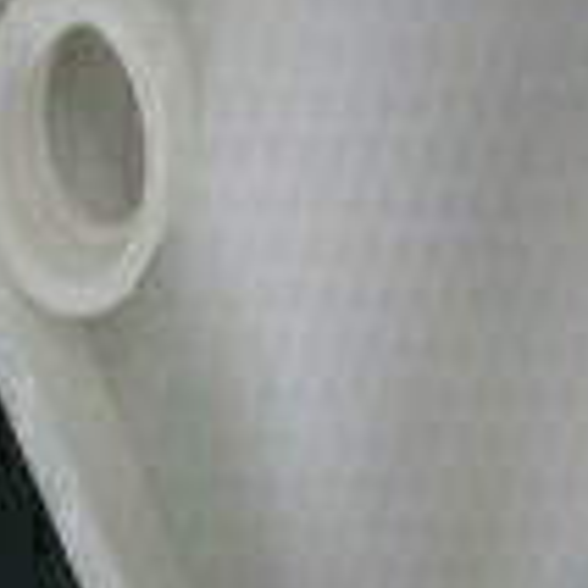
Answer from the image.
Quick one: depth of the spot at (30, 24)? The camera is 6.2 inches from the spot at (30, 24).
distance from camera to the spot at (418, 196)? Roughly 7.1 inches.
Does the spot at (174, 396) fall at a range of less than 16 inches from the camera? Return a boolean. true
Is it more than 3 inches from the camera to the spot at (546, 574)? Return a boolean. true
please estimate depth for the spot at (213, 108) That's 7.1 inches.
Camera distance of the spot at (585, 441)? Roughly 7.2 inches.
Is the spot at (346, 91) more distant from the camera than 5 inches? Return a boolean. true
